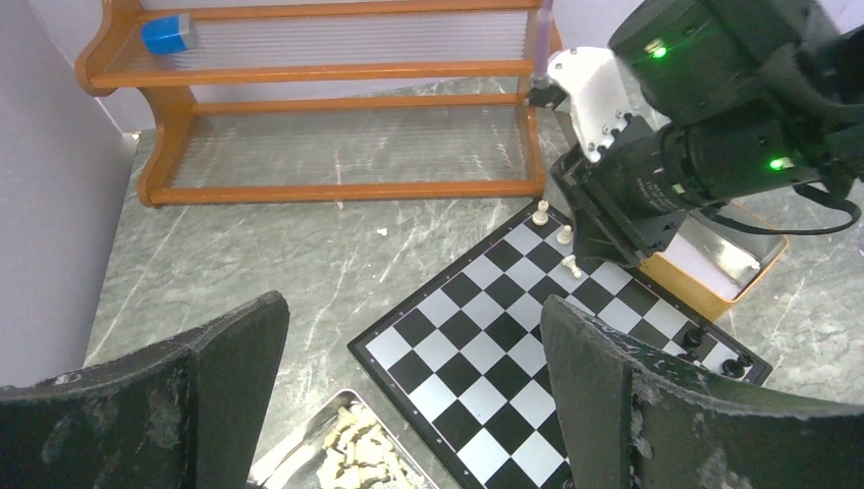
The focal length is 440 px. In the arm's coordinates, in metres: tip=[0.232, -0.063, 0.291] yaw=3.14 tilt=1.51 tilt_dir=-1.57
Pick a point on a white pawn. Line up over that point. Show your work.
White pawn: pixel (538, 218)
Where the gripper would land: (430, 457)
Gap right in the picture: about 0.121 m
Gap up in the picture: about 0.244 m
Picture right, in the arm's axes = (cos(yaw), sin(yaw)) = (cos(3.14), sin(3.14)) = (-1.000, 0.002)
Picture up, in the arm's axes = (-sin(yaw), cos(yaw)) = (-0.002, -1.000)
Move = gap right * picture right + gap up * picture up = 0.121 * (-1.000, 0.002) + 0.244 * (-0.002, -1.000) = (-0.121, -0.244) m
Goal = tip + move = (0.232, -0.063) + (-0.121, -0.244) = (0.111, -0.307) m
Distance to move = sqrt((-0.121)^2 + (-0.244)^2) = 0.272 m
Already lined up (within 0.02 m)? 0.272 >= 0.02, so no
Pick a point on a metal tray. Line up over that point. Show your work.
Metal tray: pixel (286, 468)
Where the gripper would land: (430, 457)
Gap right in the picture: about -0.125 m
Gap up in the picture: about -0.008 m
Picture right, in the arm's axes = (cos(yaw), sin(yaw)) = (cos(3.14), sin(3.14)) = (-1.000, 0.002)
Picture up, in the arm's axes = (-sin(yaw), cos(yaw)) = (-0.002, -1.000)
Move = gap right * picture right + gap up * picture up = -0.125 * (-1.000, 0.002) + (-0.008) * (-0.002, -1.000) = (0.125, 0.008) m
Goal = tip + move = (0.232, -0.063) + (0.125, 0.008) = (0.357, -0.055) m
Distance to move = sqrt(0.125^2 + 0.008^2) = 0.125 m
Already lined up (within 0.02 m)? 0.125 >= 0.02, so no
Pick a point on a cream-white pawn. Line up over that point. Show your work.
Cream-white pawn: pixel (577, 272)
Where the gripper would land: (430, 457)
Gap right in the picture: about 0.153 m
Gap up in the picture: about 0.175 m
Picture right, in the arm's axes = (cos(yaw), sin(yaw)) = (cos(3.14), sin(3.14)) = (-1.000, 0.002)
Picture up, in the arm's axes = (-sin(yaw), cos(yaw)) = (-0.002, -1.000)
Move = gap right * picture right + gap up * picture up = 0.153 * (-1.000, 0.002) + 0.175 * (-0.002, -1.000) = (-0.153, -0.175) m
Goal = tip + move = (0.232, -0.063) + (-0.153, -0.175) = (0.079, -0.238) m
Distance to move = sqrt((-0.153)^2 + (-0.175)^2) = 0.232 m
Already lined up (within 0.02 m)? 0.232 >= 0.02, so no
